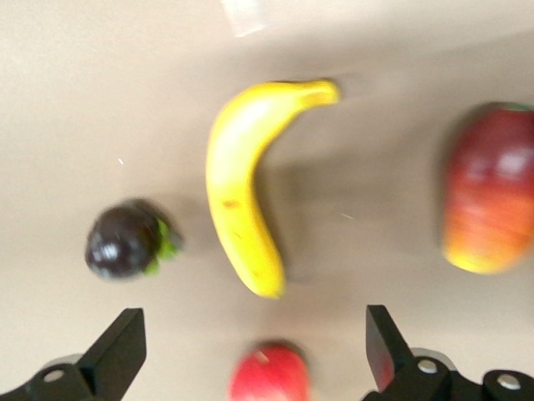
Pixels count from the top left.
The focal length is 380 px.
(1) does the tool need to go right to center on the dark purple fruit
Solution: no
(2) Is the banana at a distance of less than 18 cm from the tips of the gripper fingers?
Solution: yes
(3) How much further along its pointing direction must the tool tip go to reach the level of the dark purple fruit in cm?
Solution: 12.6 cm
